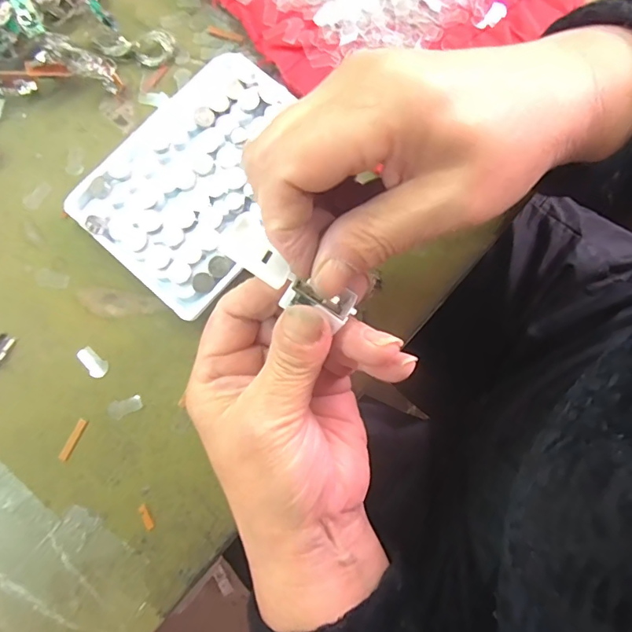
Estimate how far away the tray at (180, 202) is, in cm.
25.5
